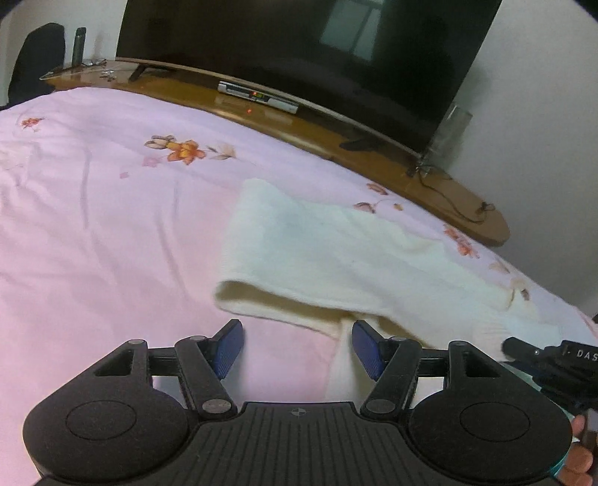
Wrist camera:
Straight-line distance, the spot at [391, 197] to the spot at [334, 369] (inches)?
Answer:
10.7 inches.
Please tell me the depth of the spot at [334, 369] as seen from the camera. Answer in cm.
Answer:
15.7 centimeters.
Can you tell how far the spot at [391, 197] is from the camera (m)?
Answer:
0.360 meters.
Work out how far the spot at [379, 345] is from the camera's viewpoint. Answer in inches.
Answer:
4.2 inches.
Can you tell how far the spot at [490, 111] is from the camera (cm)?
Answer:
74.5 centimeters.
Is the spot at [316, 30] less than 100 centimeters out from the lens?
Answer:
Yes.
